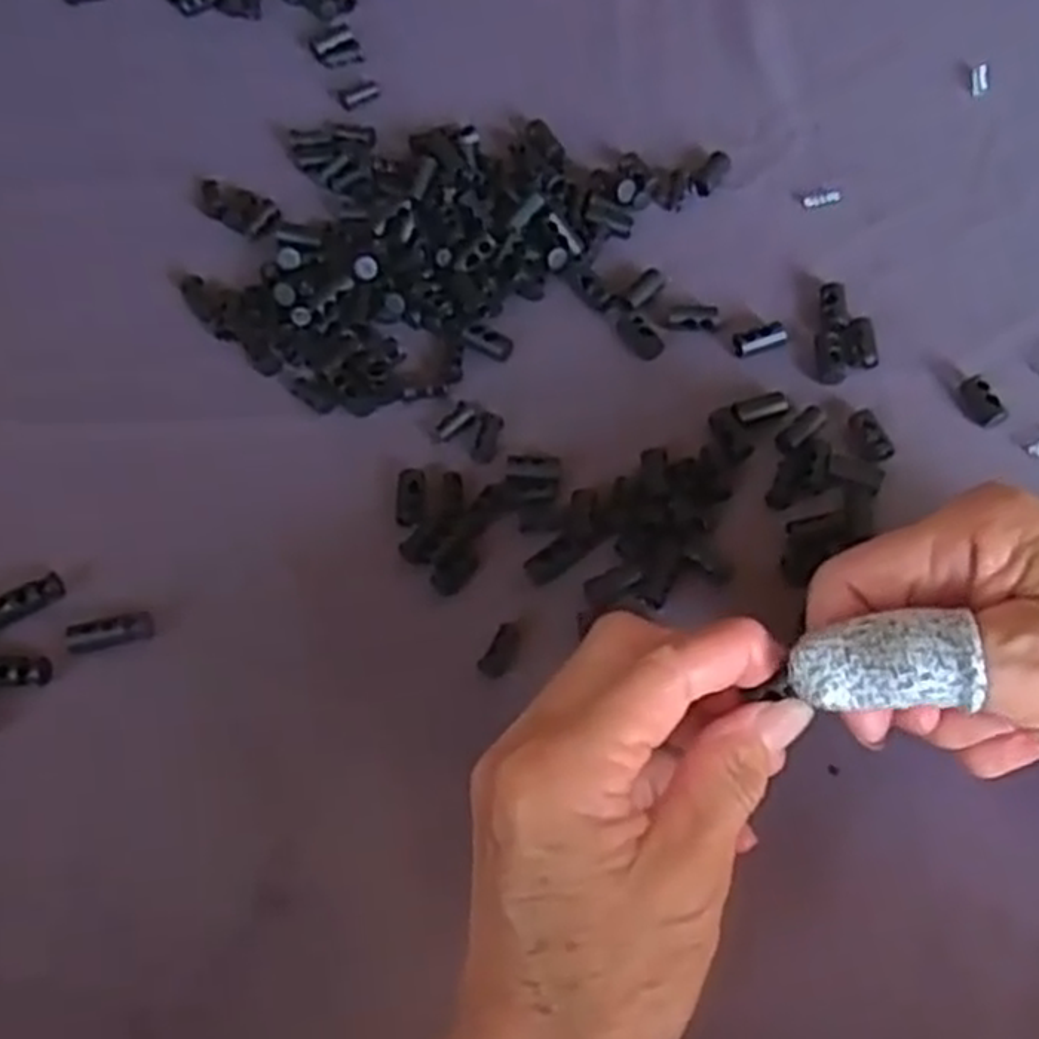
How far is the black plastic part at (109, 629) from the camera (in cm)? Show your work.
Edge pixels: (66, 640), (154, 621)
Physical size ≈ 2.8 cm
Apparent size = √((154 - 66)² + (640 - 621)²) = 90 px
Focal length ≈ 1060 px
Depth = focal length × physical size / apparent size = 1060 × 2.8 / 90 = 33.0 cm
